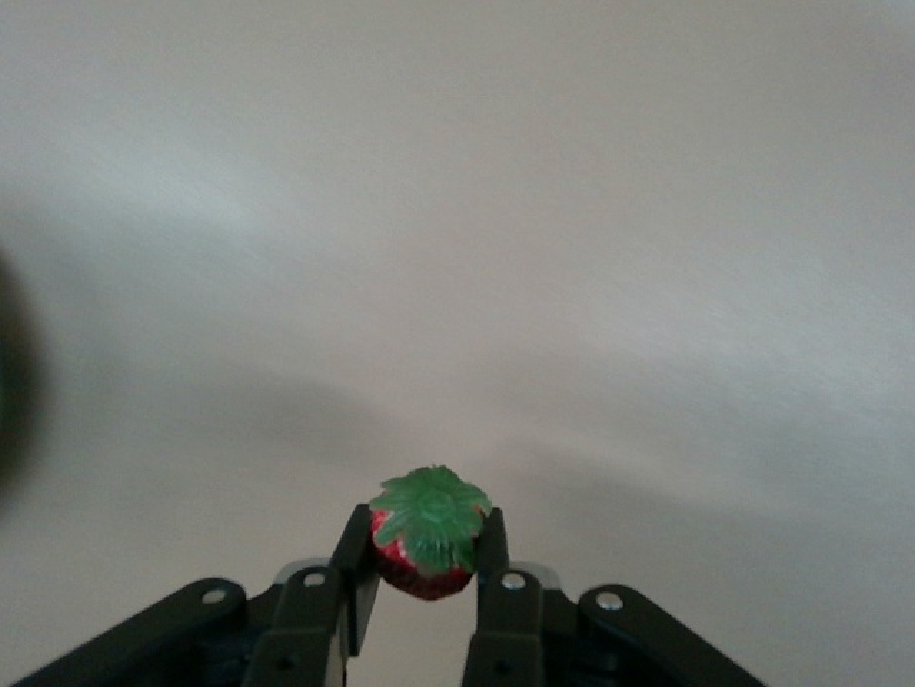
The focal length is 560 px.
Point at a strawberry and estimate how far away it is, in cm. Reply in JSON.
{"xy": [426, 514], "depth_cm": 13.7}
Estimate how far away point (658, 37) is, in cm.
24.1
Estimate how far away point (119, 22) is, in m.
0.25
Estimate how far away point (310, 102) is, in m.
0.25
